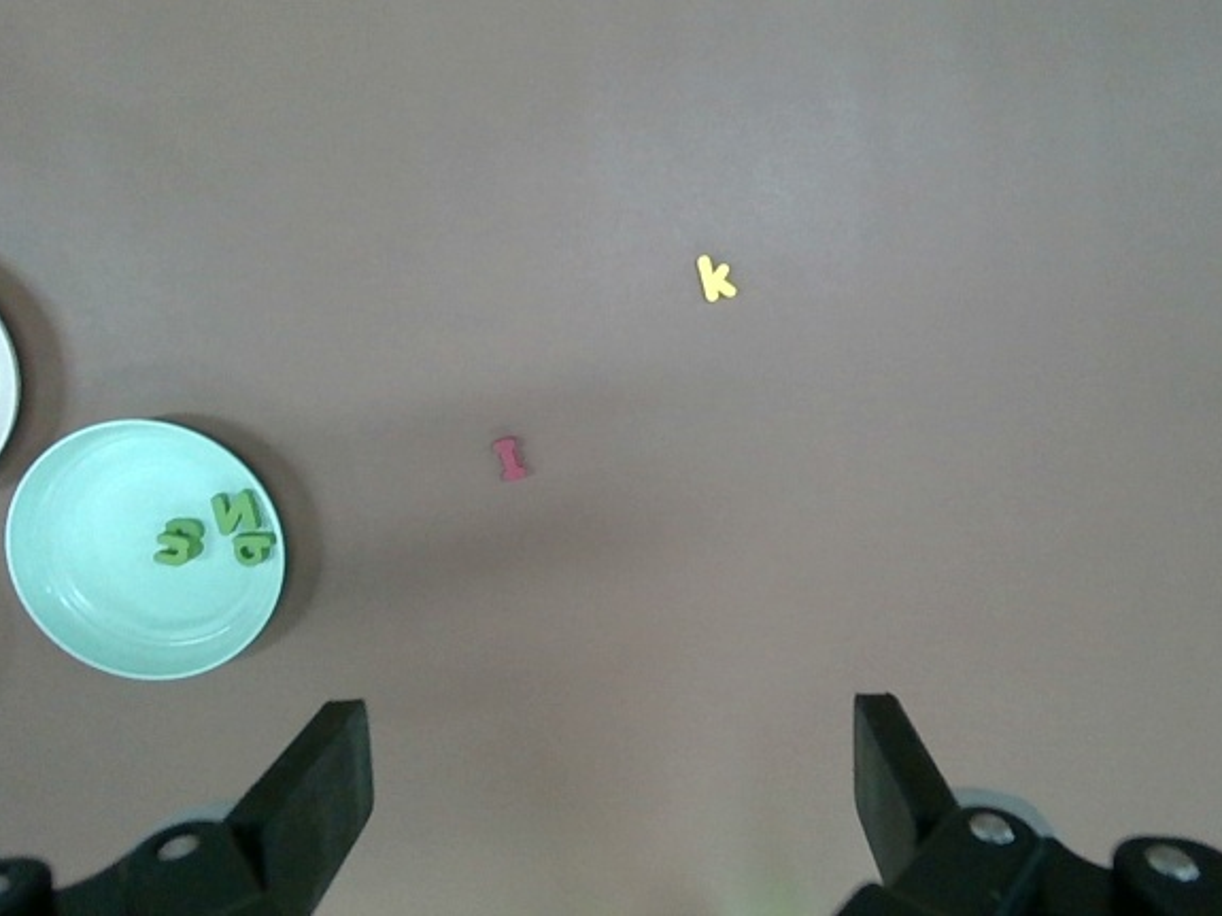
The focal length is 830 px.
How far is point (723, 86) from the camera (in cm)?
58.4
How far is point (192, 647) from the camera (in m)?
0.621
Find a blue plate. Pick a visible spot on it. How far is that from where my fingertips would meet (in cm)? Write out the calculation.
Where the fingertips would meet: at (613, 708), depth ≈ 16.4 cm
Blue plate: at (94, 506), depth ≈ 61.0 cm
Forward = object depth - fingertip depth = 61.0 - 16.4 = 44.6 cm
Right of the fingertips ≈ -41.8 cm
Down from the fingertips ≈ 1.3 cm
Total distance = √(forward² + right² + down²) = √(44.6² + (-41.8)² + 1.3²) = 61.1 cm
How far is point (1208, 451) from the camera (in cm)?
64.4
